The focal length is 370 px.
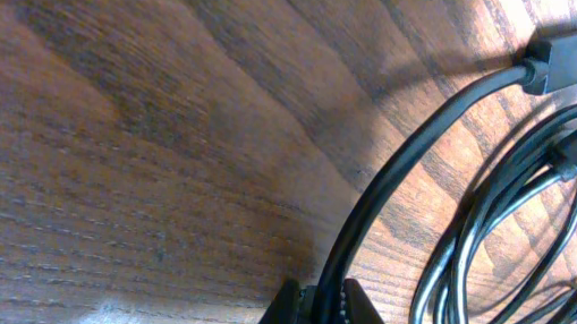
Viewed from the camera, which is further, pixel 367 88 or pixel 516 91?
pixel 516 91

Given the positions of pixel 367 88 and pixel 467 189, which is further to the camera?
pixel 467 189

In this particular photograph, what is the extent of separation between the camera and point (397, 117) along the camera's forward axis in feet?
0.278

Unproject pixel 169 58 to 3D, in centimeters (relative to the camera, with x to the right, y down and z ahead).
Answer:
(-1.8, -1.6, 5.7)

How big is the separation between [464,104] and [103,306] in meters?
0.088

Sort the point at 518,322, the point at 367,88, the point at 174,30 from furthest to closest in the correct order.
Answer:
the point at 518,322, the point at 367,88, the point at 174,30

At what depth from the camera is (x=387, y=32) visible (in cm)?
7.3

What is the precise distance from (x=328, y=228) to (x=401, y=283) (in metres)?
0.048

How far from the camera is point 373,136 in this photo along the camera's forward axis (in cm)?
8.4

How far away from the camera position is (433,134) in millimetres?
83

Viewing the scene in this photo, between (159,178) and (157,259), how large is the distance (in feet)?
0.058

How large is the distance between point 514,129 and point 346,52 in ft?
0.242

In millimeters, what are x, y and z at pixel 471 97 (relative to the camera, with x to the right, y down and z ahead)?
(44, -16, 86)

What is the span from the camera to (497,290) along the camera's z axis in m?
0.168

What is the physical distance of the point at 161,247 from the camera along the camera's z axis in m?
0.071

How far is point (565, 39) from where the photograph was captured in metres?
0.095

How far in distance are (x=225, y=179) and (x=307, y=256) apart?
3.4 cm

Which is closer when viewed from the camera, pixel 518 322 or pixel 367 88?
pixel 367 88

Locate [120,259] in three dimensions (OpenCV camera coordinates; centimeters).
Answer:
(-3.0, 1.8, 6.9)

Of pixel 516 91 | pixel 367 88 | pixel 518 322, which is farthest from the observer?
pixel 518 322

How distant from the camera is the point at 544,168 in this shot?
0.123 metres

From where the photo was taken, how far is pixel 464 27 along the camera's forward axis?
0.269 ft
